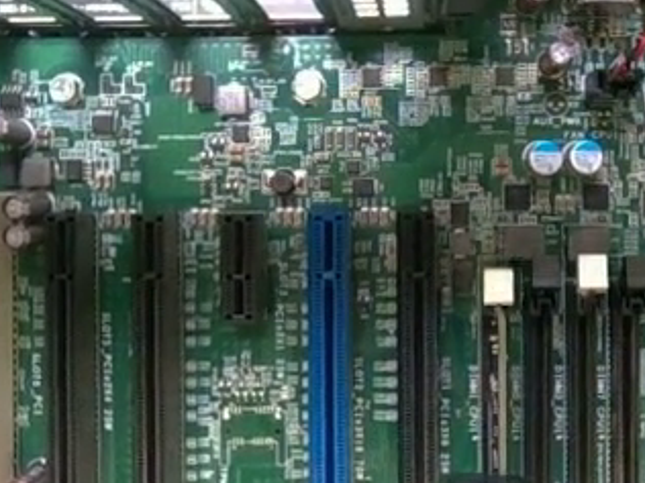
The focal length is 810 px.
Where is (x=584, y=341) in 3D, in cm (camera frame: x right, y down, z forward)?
(6.2, 2.4, 18.4)

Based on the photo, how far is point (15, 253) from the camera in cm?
20.4

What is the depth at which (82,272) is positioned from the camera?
0.20 metres

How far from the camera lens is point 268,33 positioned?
195 mm

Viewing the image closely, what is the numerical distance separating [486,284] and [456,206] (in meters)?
0.03

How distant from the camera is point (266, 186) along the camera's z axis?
7.73 inches

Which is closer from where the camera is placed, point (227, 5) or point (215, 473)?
point (227, 5)

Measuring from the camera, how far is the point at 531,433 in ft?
0.62

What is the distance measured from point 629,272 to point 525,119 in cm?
4.5

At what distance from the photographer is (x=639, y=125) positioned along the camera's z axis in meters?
0.18

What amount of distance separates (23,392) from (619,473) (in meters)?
0.14

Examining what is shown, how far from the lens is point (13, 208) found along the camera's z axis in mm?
192

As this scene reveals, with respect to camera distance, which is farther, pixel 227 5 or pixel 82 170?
pixel 82 170

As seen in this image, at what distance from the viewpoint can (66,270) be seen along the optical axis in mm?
194

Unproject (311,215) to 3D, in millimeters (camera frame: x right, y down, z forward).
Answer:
(-2, -6, 185)

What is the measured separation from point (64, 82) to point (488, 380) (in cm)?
12.4

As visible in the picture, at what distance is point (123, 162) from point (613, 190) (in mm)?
118

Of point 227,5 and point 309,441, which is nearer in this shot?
point 227,5

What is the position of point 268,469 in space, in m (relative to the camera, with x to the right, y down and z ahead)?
(-0.012, 0.055, 0.199)

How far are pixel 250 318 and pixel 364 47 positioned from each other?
0.07 m

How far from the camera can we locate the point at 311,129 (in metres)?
0.20
